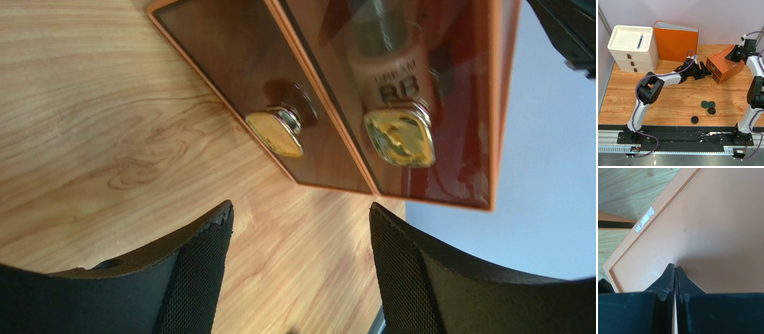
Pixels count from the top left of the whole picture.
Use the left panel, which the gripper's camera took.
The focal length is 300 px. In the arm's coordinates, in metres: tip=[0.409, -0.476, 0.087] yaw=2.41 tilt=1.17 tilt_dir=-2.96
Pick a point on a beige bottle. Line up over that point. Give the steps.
Beige bottle: at (396, 69)
Spot straight below the gripper: (209, 195)
Offset right in the image ≈ -0.002 m
Offset up in the image ≈ 0.060 m
Image right, in the arm's axes = (cos(yaw), sin(yaw)) = (cos(2.41), sin(2.41)) = (-0.744, 0.668)
Image up, in the arm's axes = (-sin(yaw), cos(yaw)) = (-0.668, -0.744)
Move = offset right · image right + offset up · image up = -0.002 · (-0.744, 0.668) + 0.060 · (-0.668, -0.744) = (-0.039, -0.046) m
Goal = tip + move = (0.409, -0.476) + (-0.039, -0.046) = (0.370, -0.522) m
Distance to move = √((-0.039)² + (-0.046)²) = 0.060 m
Lined up before moving (within 0.02 m)? 0.060 ≥ 0.02, so no
